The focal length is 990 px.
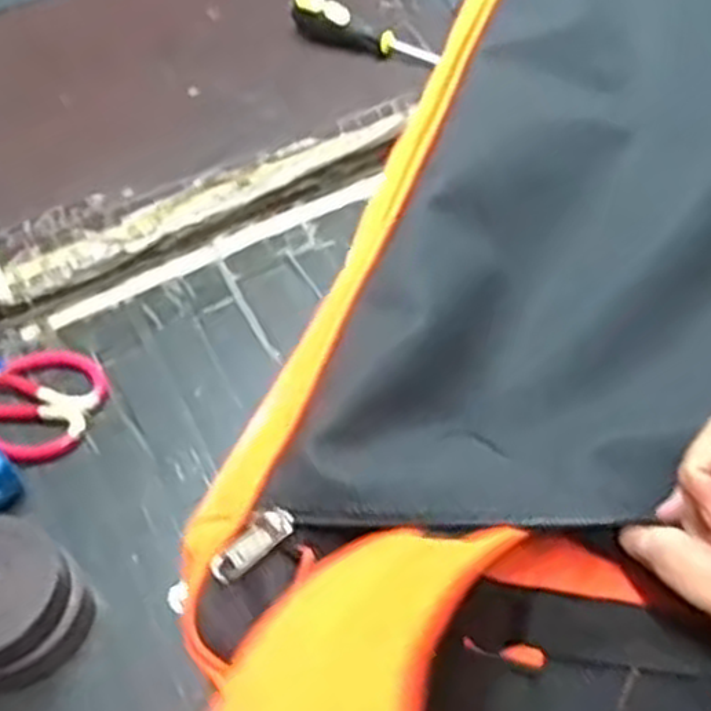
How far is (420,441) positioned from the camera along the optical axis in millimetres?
461

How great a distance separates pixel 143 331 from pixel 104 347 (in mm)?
34

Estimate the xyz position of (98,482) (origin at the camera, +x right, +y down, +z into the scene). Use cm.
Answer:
(-18.4, 9.5, 73.3)

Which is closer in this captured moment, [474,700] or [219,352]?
[474,700]

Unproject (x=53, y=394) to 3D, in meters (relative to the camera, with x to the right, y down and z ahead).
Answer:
(-0.229, 0.033, 0.787)

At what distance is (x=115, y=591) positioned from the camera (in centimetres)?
67.3

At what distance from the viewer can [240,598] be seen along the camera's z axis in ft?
1.40

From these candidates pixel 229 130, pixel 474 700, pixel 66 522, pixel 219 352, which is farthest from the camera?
pixel 229 130

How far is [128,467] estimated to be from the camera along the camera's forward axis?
0.74 meters

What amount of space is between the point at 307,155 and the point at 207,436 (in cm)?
29.3

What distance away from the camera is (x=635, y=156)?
23.02 inches

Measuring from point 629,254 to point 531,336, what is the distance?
0.271 feet

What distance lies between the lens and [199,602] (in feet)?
1.40

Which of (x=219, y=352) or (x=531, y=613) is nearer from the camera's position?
(x=531, y=613)

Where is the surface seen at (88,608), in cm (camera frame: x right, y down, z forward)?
(-17.6, 17.1, 66.8)

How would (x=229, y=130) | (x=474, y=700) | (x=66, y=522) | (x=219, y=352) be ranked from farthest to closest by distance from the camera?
(x=229, y=130) > (x=219, y=352) > (x=66, y=522) > (x=474, y=700)

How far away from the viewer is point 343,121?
36.31 inches

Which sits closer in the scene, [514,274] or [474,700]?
[474,700]

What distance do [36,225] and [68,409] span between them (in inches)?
7.98

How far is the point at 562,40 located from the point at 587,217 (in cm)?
15.8

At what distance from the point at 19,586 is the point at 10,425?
0.18m

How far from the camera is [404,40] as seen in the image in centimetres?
97.5

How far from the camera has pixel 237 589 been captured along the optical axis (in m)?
0.43
